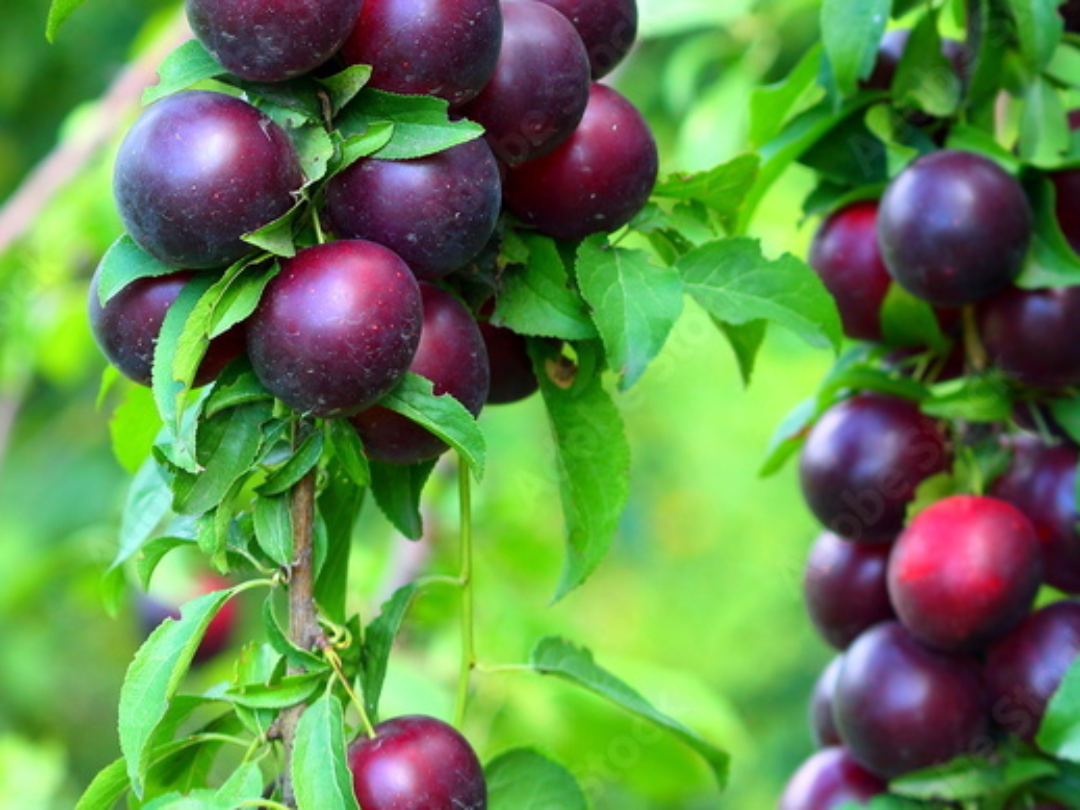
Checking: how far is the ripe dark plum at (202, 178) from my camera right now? I'd estimate 0.485 metres.
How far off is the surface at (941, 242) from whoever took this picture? Roughly 0.586 metres.
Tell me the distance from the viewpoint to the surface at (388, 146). The depth is 0.499 metres.
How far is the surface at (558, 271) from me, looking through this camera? Approximately 0.536 metres.
